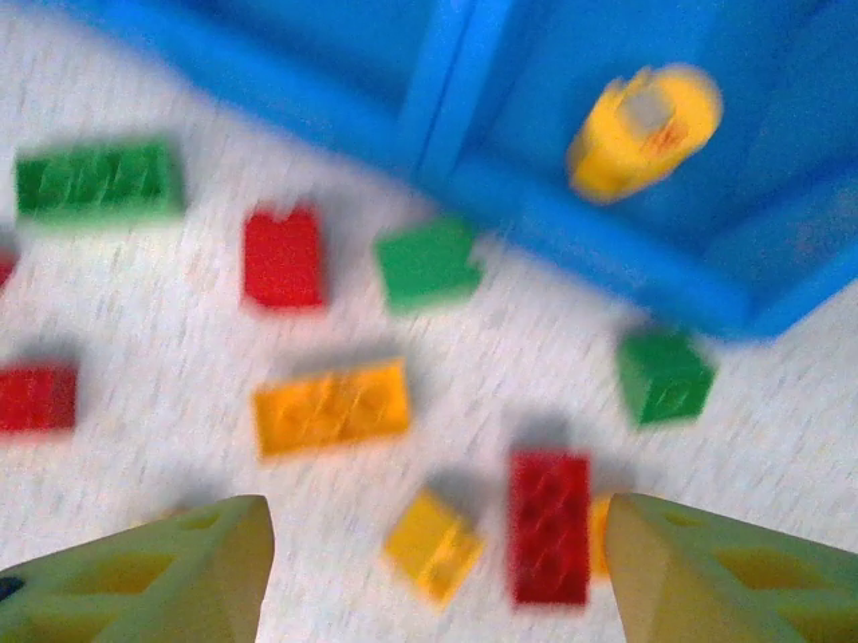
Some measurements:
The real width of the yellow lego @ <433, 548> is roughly 3 cm.
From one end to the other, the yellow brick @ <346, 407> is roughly 6 cm.
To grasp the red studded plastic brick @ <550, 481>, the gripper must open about 3 cm.
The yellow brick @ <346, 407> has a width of 3 cm.
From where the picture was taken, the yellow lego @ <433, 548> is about 21 cm away.
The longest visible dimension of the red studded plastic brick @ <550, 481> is 6 cm.
